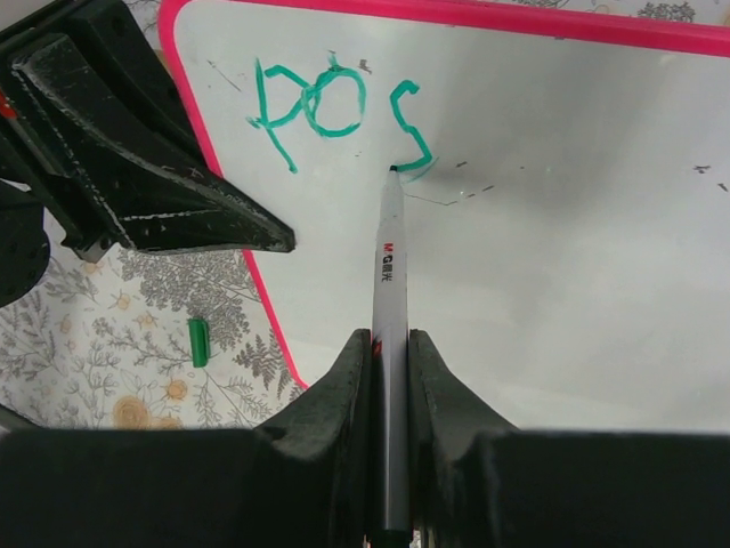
### Length of the straight line joining the spot at pixel (65,320) and the spot at pixel (483,255)?
[A] 16.8 inches [B] 3.0 inches [C] 9.4 inches [D] 5.3 inches
A

### What distance is the spot at pixel (502,266) from the camera at?
[A] 4.0 inches [B] 8.4 inches [C] 5.8 inches
B

### In this picture, how far from the camera is the spot at pixel (427,97)?
[A] 9.7 inches [B] 6.5 inches [C] 14.5 inches
B

### From the camera, how far is the spot at pixel (329,381)?
[A] 2.4 inches [B] 4.0 inches [C] 1.4 inches
B

### camera to the spot at pixel (65,320) distance pls
[A] 18.7 inches [B] 3.2 inches [C] 5.8 inches [D] 10.4 inches
A

### Check which of the spot at pixel (483,255) and the spot at pixel (366,119) is farther from the camera.
[A] the spot at pixel (366,119) [B] the spot at pixel (483,255)
B

### Less than 3 inches between the lens and the spot at pixel (16,113)?
[A] Yes [B] No
B

